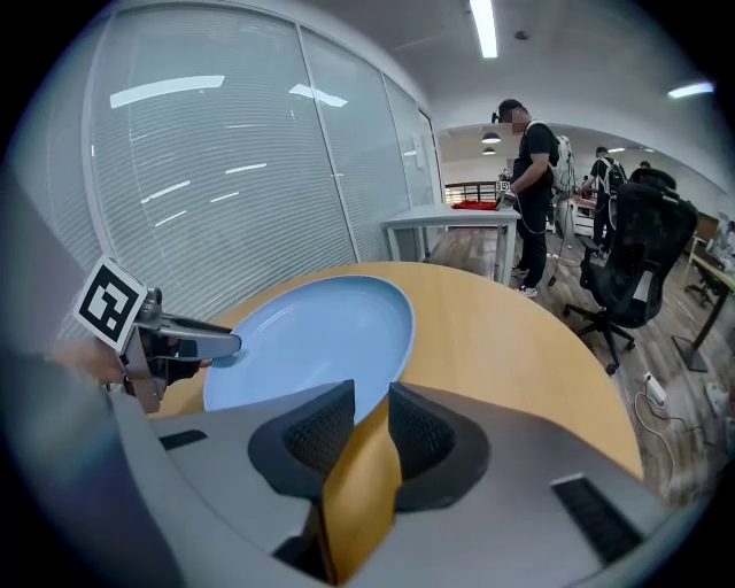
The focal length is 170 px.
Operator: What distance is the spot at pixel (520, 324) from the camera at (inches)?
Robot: 8.8 inches
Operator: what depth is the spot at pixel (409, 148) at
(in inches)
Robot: 69.1 inches
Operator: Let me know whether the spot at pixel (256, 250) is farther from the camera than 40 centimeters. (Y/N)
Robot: Y
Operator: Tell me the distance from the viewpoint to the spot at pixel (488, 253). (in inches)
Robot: 92.4 inches
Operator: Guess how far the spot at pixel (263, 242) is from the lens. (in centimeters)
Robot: 69.7 centimeters
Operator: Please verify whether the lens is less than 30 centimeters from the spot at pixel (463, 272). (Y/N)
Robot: N
